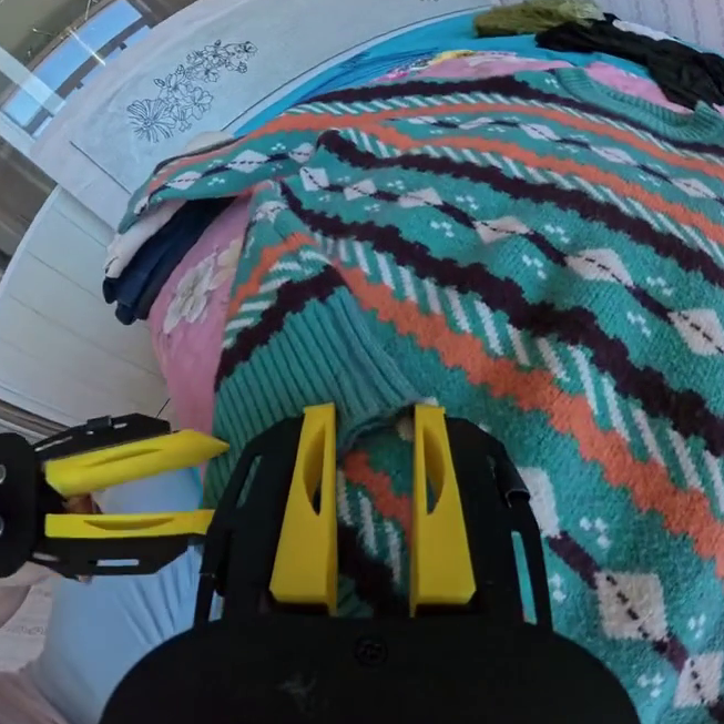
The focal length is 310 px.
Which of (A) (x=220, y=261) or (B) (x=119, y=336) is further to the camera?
(B) (x=119, y=336)

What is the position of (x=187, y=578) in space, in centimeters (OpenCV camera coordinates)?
(-20.2, 23.4, 26.3)

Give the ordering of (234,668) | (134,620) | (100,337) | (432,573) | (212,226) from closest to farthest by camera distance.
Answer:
(234,668), (432,573), (134,620), (212,226), (100,337)

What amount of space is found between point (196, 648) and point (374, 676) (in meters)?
0.033

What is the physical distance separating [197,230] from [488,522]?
60.8cm

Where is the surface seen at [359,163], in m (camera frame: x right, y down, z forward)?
(-0.004, -0.225, 0.317)

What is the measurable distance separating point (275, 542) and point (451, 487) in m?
0.048

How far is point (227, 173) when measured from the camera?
1.154 ft

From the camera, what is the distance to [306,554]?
6.2 centimetres

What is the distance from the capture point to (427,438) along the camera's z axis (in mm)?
98

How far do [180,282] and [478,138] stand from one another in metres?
0.451

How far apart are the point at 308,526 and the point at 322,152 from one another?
40.8 cm

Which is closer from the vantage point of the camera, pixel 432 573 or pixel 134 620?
pixel 432 573

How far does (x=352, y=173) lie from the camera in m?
0.315

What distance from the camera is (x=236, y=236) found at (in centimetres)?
39.6

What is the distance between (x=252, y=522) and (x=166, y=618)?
0.339 meters

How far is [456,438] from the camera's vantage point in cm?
9.5

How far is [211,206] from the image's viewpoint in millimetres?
497

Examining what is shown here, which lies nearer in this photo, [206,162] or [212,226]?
[206,162]

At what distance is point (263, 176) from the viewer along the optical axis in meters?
0.371

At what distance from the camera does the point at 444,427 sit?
0.100 metres

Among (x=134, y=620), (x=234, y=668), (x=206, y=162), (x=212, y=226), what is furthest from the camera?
(x=212, y=226)

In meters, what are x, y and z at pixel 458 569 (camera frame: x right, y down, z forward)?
(0.021, 0.045, 0.056)
